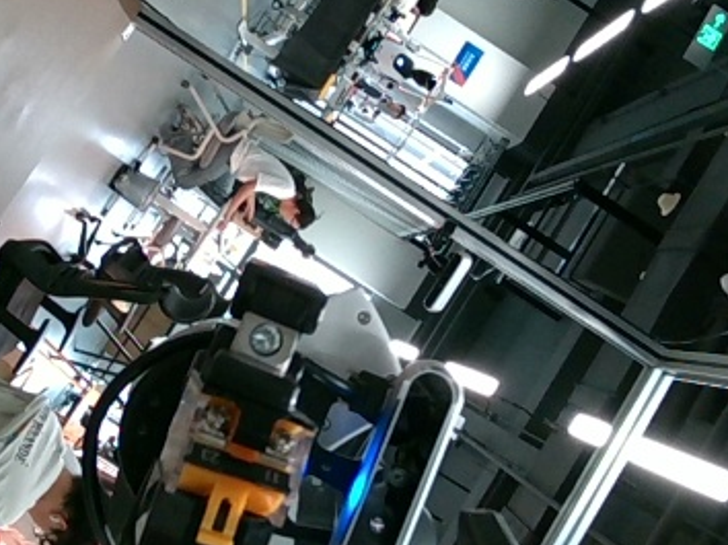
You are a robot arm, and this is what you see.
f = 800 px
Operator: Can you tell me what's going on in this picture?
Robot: A tilted view of an indoor workspace shows robot hardware up close, with people, chairs, metal framing and bright ceiling lights behind it.
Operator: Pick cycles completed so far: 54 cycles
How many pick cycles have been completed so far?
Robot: 54 cycles
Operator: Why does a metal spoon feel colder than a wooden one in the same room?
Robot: Metal conducts heat away from your hand faster than wood does.
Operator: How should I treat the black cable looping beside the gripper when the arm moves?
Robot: Keep it slack and avoid snagging it.
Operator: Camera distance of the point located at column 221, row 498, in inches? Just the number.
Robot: 12.4
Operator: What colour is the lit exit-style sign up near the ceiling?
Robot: The sign is green.
